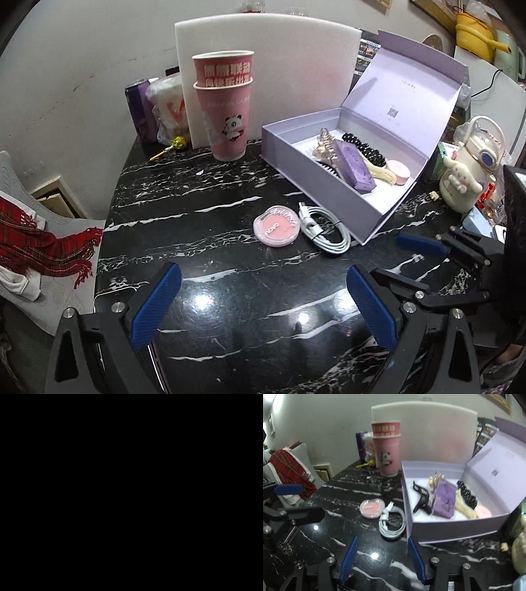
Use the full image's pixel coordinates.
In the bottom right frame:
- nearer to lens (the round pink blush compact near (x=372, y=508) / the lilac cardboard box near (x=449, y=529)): lilac cardboard box
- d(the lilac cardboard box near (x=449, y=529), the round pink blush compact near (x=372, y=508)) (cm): 15.8
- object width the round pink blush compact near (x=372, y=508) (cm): 5.5
